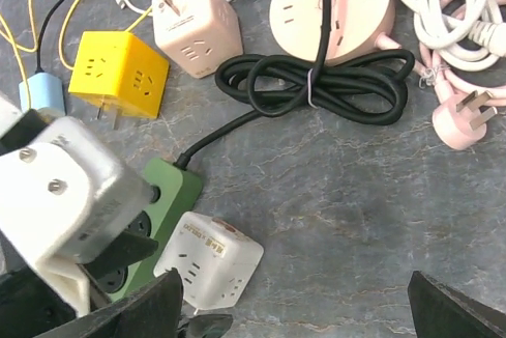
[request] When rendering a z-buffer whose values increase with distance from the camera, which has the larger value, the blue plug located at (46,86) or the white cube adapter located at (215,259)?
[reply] The blue plug.
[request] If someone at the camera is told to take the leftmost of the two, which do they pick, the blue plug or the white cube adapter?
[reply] The blue plug.
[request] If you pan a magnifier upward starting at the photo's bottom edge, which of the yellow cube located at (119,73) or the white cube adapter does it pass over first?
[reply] The white cube adapter.
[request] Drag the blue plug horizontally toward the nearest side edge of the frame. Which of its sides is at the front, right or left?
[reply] Left.
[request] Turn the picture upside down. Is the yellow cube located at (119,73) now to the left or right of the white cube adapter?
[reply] Right.
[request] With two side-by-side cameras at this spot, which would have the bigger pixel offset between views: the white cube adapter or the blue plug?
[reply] The white cube adapter.
